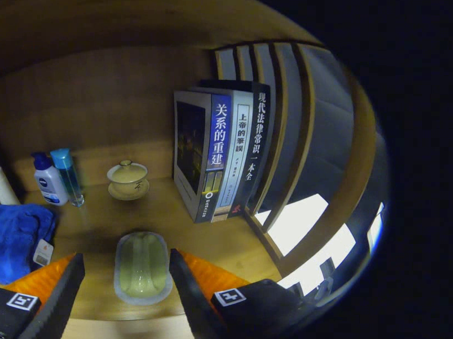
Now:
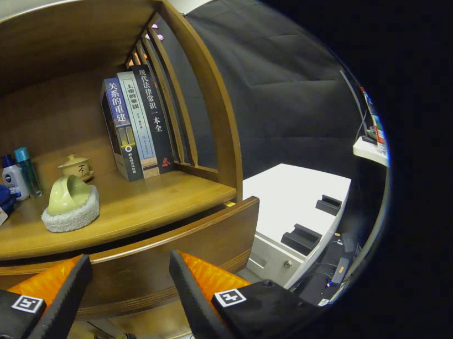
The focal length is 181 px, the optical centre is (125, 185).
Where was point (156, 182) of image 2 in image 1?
[223, 237]
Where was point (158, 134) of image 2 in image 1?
[245, 183]
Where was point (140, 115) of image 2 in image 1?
[239, 161]
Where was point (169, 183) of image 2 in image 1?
[235, 247]
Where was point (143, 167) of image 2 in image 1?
[215, 213]
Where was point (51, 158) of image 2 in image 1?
[96, 155]
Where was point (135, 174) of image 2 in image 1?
[203, 218]
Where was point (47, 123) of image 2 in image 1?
[96, 110]
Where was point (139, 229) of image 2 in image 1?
hidden
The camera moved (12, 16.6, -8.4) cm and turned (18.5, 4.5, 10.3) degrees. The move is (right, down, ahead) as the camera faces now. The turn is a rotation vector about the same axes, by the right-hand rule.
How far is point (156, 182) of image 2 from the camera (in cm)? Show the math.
Match in image 1: (223, 237)
Lens distortion: too large to triangulate
Depth ≈ 32.7 cm
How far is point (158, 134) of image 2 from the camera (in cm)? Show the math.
Match in image 1: (245, 183)
Lens distortion: too large to triangulate
Depth ≈ 35.3 cm
